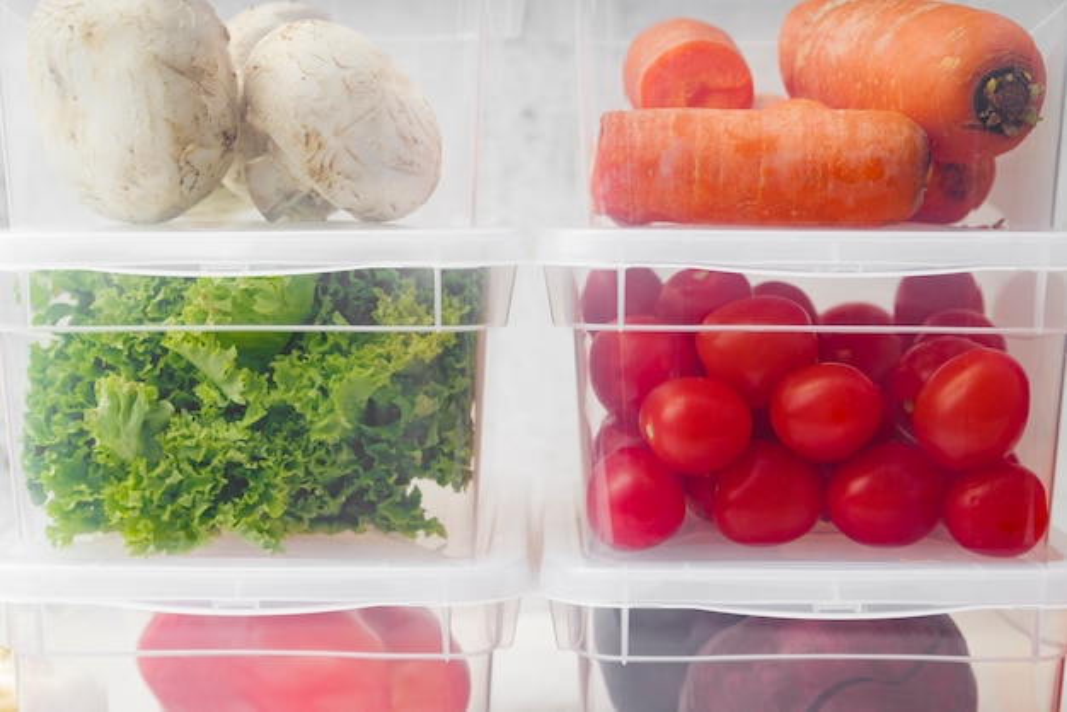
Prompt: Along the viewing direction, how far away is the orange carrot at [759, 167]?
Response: about 48.7 centimetres

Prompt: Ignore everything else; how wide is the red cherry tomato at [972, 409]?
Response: about 2.9 centimetres

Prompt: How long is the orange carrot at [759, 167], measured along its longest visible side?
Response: about 8.9 centimetres

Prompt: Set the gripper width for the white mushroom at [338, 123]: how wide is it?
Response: about 6.2 centimetres

